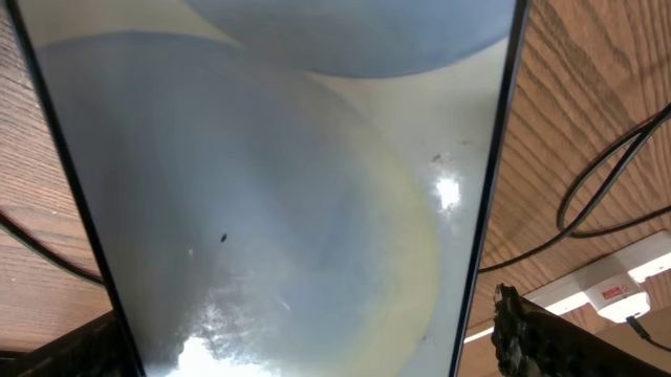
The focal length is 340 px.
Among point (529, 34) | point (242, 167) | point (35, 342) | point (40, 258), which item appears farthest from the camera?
point (35, 342)

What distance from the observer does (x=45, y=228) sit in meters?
0.20

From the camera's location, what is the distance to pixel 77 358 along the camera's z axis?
0.207 ft

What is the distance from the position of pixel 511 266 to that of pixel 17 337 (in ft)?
1.53

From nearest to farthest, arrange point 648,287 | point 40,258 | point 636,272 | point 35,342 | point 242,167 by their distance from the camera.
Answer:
point 242,167
point 40,258
point 35,342
point 636,272
point 648,287

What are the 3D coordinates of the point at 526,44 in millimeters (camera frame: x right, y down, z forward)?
(95, -73, 169)

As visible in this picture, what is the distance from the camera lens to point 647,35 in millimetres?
178

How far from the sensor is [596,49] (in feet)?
0.59

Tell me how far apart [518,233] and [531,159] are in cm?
10.1

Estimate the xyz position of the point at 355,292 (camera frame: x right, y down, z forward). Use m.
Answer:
(0.005, 0.024, 0.079)

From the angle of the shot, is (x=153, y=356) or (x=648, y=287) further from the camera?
(x=648, y=287)

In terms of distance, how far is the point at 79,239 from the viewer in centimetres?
21.2

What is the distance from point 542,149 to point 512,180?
1.21 inches

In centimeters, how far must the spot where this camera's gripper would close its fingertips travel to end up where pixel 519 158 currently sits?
19.5

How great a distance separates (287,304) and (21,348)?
36.7 centimetres

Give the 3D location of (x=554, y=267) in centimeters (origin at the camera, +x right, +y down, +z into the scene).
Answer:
(25.0, 9.0, 38.8)

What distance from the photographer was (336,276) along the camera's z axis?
0.08m

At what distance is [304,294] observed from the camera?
77 mm

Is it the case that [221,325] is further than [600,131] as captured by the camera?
No

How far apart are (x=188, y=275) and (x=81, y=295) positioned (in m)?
0.26

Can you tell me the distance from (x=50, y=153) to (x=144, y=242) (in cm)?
14.3

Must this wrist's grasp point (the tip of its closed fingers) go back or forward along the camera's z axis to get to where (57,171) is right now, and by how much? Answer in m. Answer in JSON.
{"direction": "forward", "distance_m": 0.078}

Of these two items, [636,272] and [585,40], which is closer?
[585,40]

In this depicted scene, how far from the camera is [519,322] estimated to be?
0.09m

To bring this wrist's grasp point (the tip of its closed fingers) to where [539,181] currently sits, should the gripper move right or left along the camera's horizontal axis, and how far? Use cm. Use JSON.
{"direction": "right", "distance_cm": 15.5}

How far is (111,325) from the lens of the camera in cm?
7.3

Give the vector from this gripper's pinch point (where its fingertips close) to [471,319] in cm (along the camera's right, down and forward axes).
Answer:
(18.7, 14.7, 37.3)
